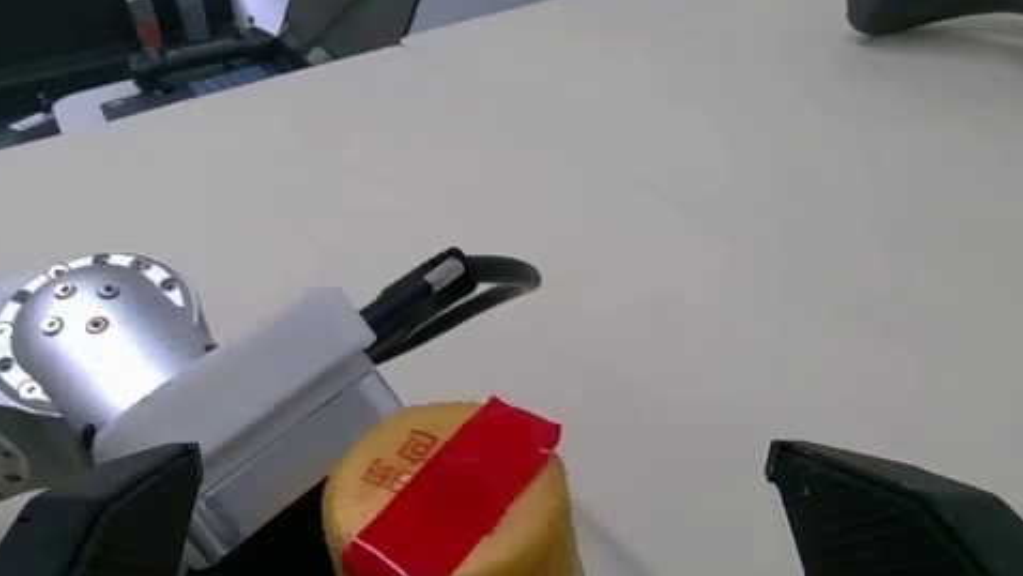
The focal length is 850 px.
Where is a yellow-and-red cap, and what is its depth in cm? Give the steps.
Pixel: (452, 527)
Edges: (338, 570), (572, 530)
Apparent span = sqrt((572 - 338)^2 + (570 - 530)^2) = 237 px
Actual span ≈ 2.8 cm
Distance = focal length * actual span / apparent span = 850 * 2.8 / 237 = 10.0 cm
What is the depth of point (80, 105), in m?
1.127
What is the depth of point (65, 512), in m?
0.076
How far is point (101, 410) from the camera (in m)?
0.192
